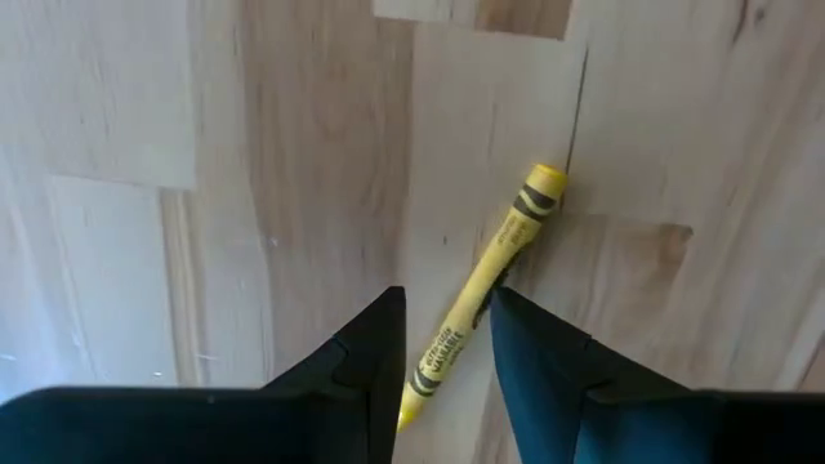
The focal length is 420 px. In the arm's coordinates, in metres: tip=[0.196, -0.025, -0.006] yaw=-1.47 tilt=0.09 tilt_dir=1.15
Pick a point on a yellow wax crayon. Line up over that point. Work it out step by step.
Yellow wax crayon: at (480, 286)
Going straight down, the gripper lands at: (453, 296)
Offset right in the image ~ 0.006 m
Offset up in the image ~ 0.003 m
Image right, in the arm's axes = (cos(yaw), sin(yaw)) = (cos(-1.47), sin(-1.47)) = (0.101, -0.995)
Image up, in the arm's axes = (-sin(yaw), cos(yaw)) = (0.995, 0.101)
Move = offset right * image right + offset up * image up = 0.006 * (0.101, -0.995) + 0.003 * (0.995, 0.101) = (0.004, -0.006) m
Target = tip + move = (0.196, -0.025) + (0.004, -0.006) = (0.200, -0.031) m
Distance to move = sqrt(0.004**2 + (-0.006)**2) = 0.007 m
Lined up before the move (within 0.02 m)? 0.007 < 0.02, so yes
